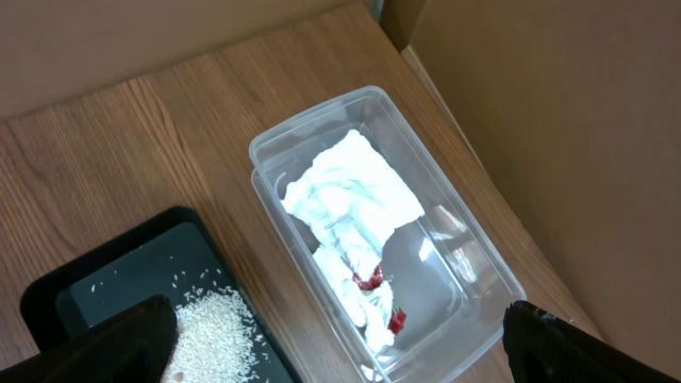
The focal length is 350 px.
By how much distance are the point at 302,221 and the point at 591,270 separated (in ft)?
1.309

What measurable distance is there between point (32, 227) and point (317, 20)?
48.3 centimetres

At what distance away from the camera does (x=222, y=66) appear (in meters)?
0.503

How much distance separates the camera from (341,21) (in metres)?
0.575

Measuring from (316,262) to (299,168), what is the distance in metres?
0.139

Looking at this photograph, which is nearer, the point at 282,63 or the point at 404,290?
the point at 404,290

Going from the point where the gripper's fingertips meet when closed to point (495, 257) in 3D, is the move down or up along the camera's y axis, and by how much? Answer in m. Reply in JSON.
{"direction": "down", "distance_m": 0.040}

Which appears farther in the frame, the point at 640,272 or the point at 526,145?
the point at 526,145

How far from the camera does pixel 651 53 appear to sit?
12.35 inches

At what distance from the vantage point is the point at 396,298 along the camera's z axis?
45.1cm

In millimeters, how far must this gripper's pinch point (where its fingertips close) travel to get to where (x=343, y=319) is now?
316

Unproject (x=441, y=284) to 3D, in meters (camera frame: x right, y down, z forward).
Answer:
(0.134, 0.125, 0.469)

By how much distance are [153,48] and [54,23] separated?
0.106 meters

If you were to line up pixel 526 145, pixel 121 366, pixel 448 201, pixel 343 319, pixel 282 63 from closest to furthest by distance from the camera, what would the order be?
pixel 121 366, pixel 343 319, pixel 448 201, pixel 526 145, pixel 282 63

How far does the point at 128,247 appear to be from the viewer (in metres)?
0.396

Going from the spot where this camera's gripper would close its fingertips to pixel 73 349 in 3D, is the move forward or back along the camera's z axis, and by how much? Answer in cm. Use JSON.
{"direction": "back", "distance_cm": 3.3}

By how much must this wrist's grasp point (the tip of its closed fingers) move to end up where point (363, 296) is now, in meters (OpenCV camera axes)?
(0.025, 0.088, 0.311)

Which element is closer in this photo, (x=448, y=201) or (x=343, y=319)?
(x=343, y=319)

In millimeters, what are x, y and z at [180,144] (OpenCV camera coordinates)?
(-215, -65, 456)

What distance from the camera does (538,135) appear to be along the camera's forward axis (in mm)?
455

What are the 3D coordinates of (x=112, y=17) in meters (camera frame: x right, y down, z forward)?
(-0.257, -0.196, 0.381)

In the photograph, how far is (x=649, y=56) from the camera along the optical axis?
316 mm

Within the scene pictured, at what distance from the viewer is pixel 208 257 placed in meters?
0.417

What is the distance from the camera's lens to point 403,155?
18.11 inches

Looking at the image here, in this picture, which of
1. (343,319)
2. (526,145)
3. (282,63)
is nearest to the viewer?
(343,319)

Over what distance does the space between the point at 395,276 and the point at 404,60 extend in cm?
35.6

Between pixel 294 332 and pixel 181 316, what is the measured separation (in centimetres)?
13.1
